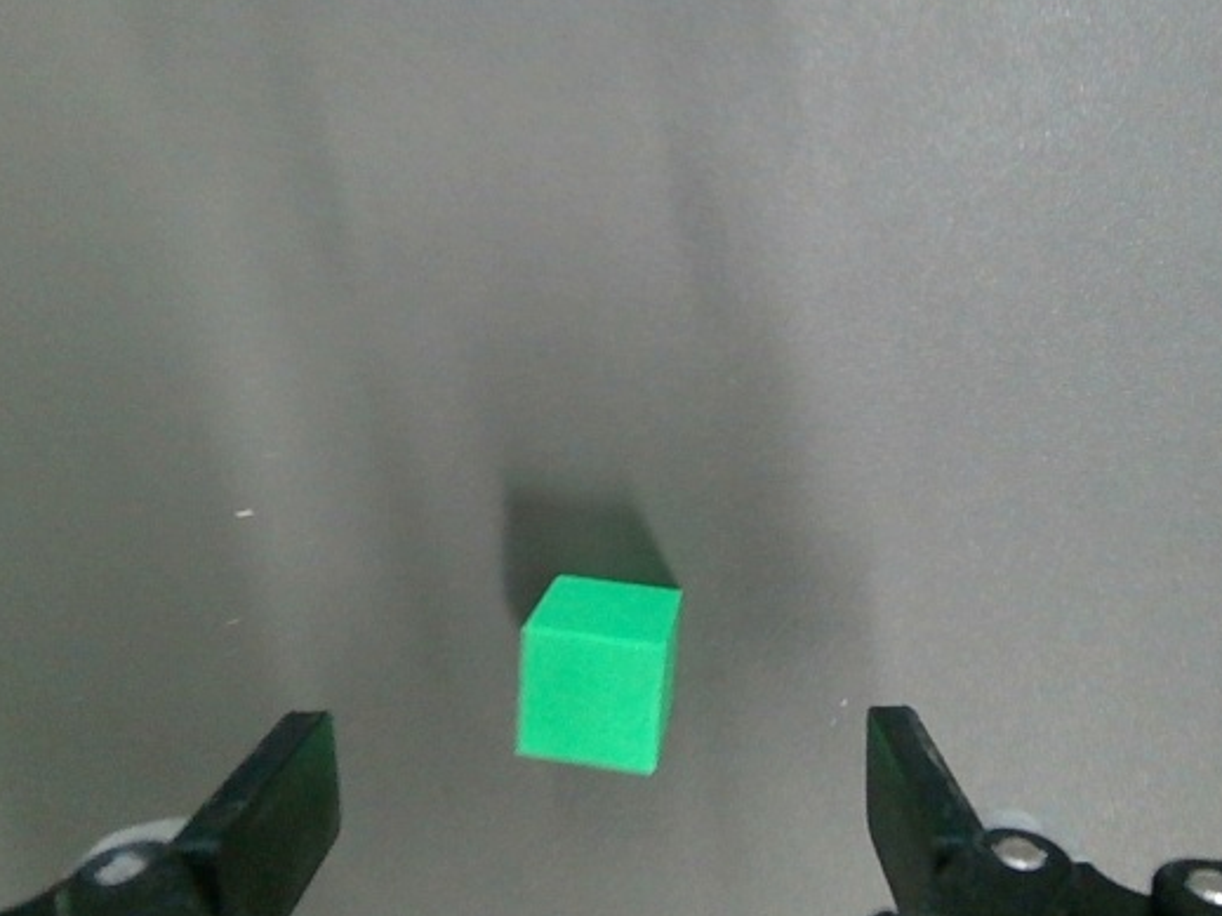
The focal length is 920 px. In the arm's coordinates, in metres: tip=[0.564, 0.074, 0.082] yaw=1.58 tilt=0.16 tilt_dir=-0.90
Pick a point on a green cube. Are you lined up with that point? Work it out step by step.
Green cube: pixel (599, 636)
Spot straight below the gripper: (649, 638)
Offset right in the picture ≈ -0.011 m
Offset up in the picture ≈ 0.001 m
Picture right, in the arm's axes = (cos(yaw), sin(yaw)) = (cos(1.58), sin(1.58)) = (-0.009, 1.000)
Picture up, in the arm's axes = (-sin(yaw), cos(yaw)) = (-1.000, -0.009)
Move = offset right × picture right + offset up × picture up = -0.011 × (-0.009, 1.000) + 0.001 × (-1.000, -0.009) = (-0.001, -0.011) m
Target = tip + move = (0.564, 0.074) + (-0.001, -0.011) = (0.563, 0.063) m
Distance to move = √((-0.001)² + (-0.011)²) = 0.011 m
Lined up (within 0.02 m)? 0.011 < 0.02, so yes
